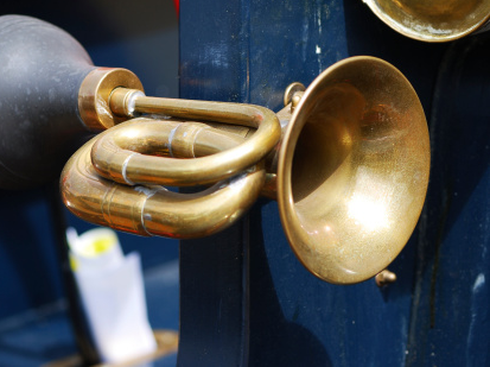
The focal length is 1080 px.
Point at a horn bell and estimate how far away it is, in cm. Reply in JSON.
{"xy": [354, 171], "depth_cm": 48.6}
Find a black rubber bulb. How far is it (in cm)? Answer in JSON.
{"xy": [10, 101], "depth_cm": 51.0}
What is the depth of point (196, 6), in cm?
49.5
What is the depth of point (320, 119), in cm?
46.9
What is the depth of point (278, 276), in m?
0.510
